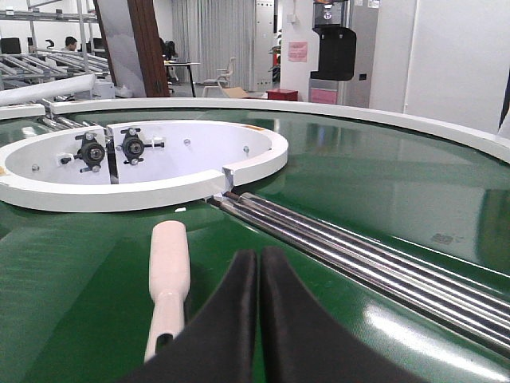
Q: Left/right offset of the broom at pixel (169, 267) with respect to the end effector?
A: Left 0.080 metres.
Q: camera to the broom at pixel (169, 267) distance pls
A: Approx. 0.371 metres.
